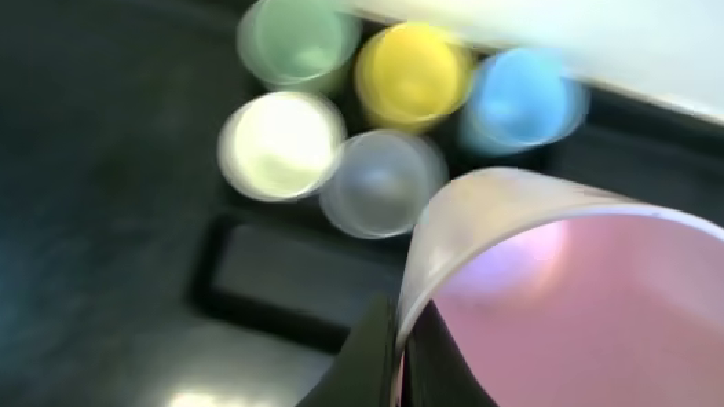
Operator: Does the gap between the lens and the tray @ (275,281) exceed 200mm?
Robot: yes
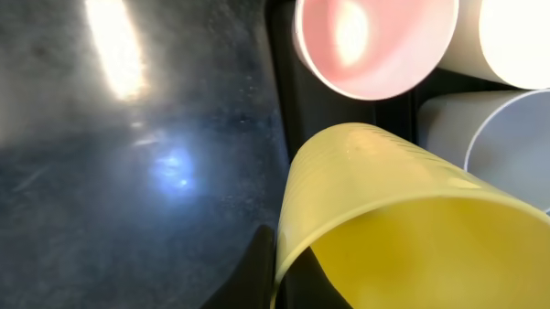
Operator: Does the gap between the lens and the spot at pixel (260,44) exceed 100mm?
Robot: yes
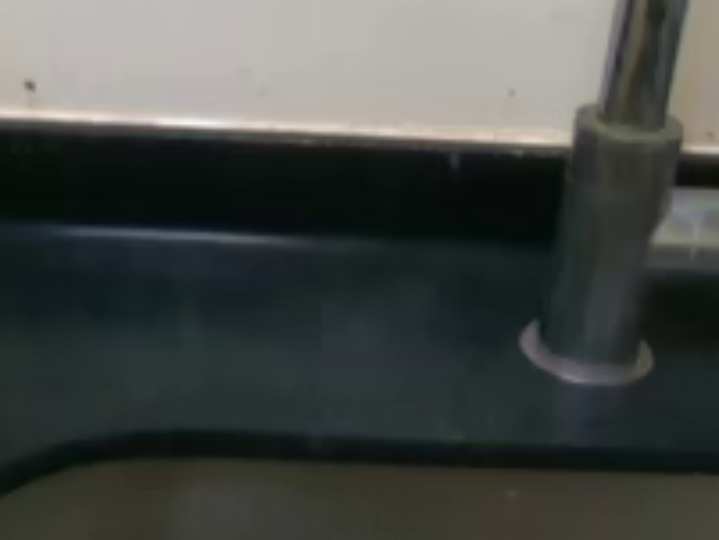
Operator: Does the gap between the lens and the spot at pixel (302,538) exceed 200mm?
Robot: yes
